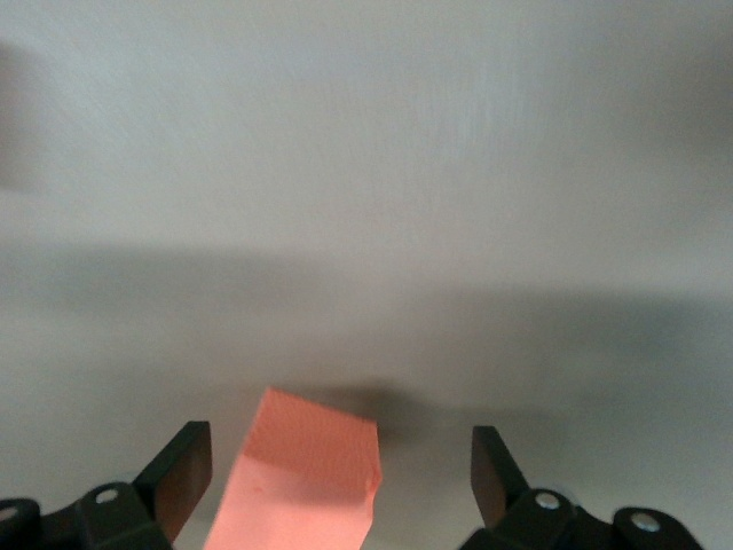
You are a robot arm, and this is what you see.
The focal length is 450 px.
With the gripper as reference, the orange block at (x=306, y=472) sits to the left.
